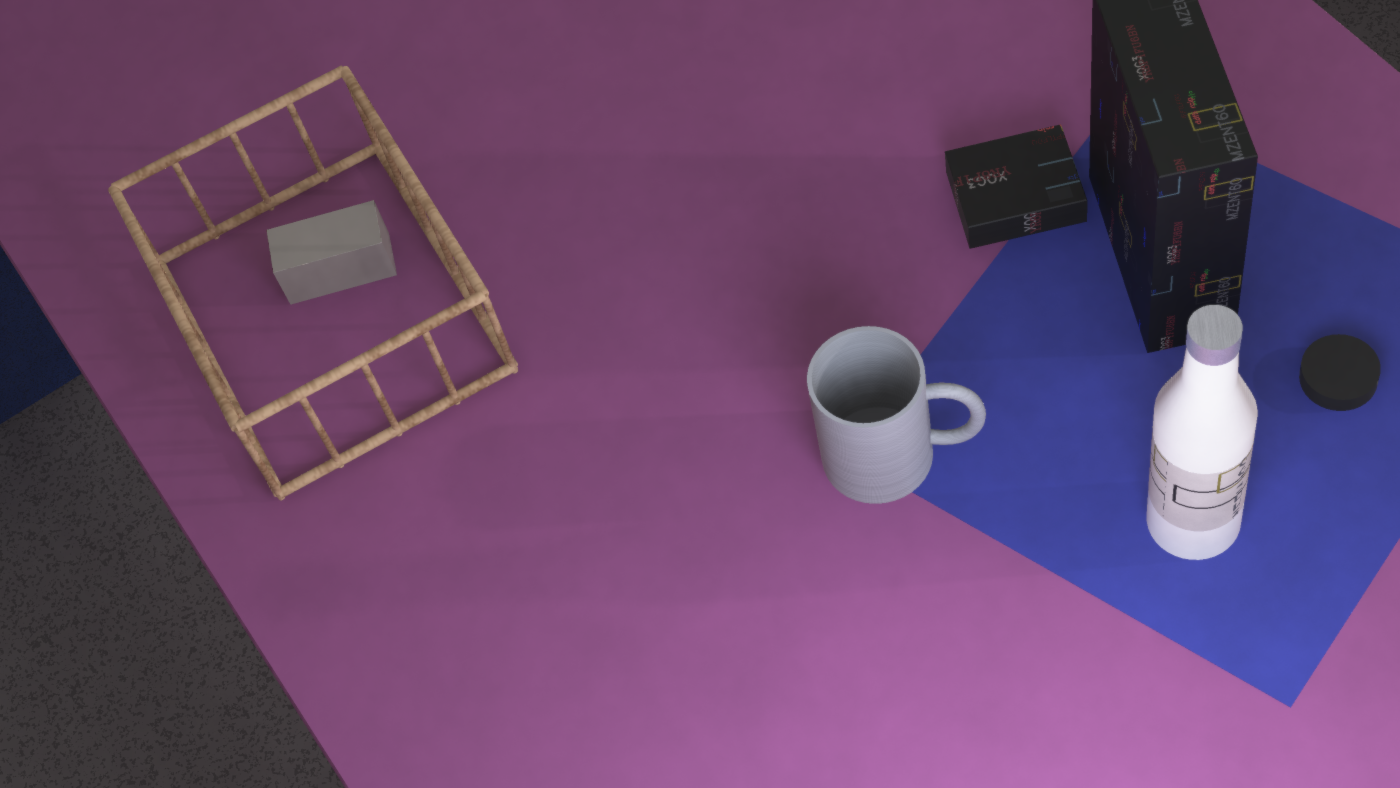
need width of the block located at column 331, row 252
A: 0.03 m
B: 0.06 m
C: 0.01 m
D: 0.11 m
Answer: B: 0.06 m
How wide is the cap located at column 1339, row 372, for grasping purposes?
A: 0.07 m
B: 0.03 m
C: 0.05 m
Answer: C: 0.05 m
Actual length of the block located at column 331, row 252, please.
A: 0.09 m
B: 0.04 m
Answer: A: 0.09 m
Is the box located at column 1016, row 186 more than 0.04 m wide, edge to edge?
A: No
B: Yes
Answer: B: Yes
Could you tell me how far apart the box located at column 1016, row 186 and the block located at column 331, row 252 really are?
A: 0.49 m
B: 0.81 m
Answer: A: 0.49 m
Which is farther out, the block located at column 331, row 252 or the bottle located at column 1202, row 442?
A: the block
B: the bottle
Answer: A: the block
